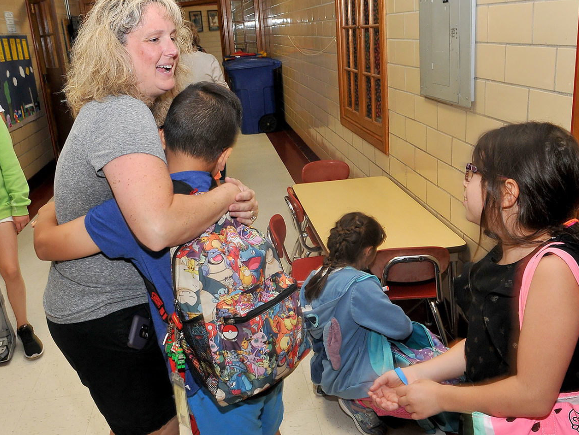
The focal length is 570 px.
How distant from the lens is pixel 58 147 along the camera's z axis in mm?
7540

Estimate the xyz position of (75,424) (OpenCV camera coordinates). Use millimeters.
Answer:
(-922, 890, 2403)

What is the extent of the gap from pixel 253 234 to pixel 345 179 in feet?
8.81

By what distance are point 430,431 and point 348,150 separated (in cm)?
315

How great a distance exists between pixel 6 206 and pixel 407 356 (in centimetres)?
212

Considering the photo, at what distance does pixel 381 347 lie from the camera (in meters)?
2.06

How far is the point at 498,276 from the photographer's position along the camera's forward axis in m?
1.07

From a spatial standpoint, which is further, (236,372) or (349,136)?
(349,136)

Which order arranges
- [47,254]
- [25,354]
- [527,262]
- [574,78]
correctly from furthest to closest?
[25,354], [574,78], [47,254], [527,262]

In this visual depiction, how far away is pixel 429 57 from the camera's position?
9.33 ft

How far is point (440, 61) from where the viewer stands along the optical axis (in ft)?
8.91

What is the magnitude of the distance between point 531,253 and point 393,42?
2647 millimetres

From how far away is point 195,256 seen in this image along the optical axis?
3.68 ft

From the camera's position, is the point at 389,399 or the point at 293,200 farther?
the point at 293,200

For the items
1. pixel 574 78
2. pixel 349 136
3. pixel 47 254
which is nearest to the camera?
pixel 47 254

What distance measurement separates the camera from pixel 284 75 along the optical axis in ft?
29.5

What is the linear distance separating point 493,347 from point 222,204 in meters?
0.59

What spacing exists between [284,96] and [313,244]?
6.22m

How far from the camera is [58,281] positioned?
4.37 feet

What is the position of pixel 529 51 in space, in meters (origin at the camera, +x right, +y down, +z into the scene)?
(0.83, -0.58, 2.04)

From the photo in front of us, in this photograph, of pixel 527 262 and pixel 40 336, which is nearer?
pixel 527 262

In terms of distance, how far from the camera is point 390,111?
11.9ft

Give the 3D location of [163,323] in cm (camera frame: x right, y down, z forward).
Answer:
(-28, 23, 124)
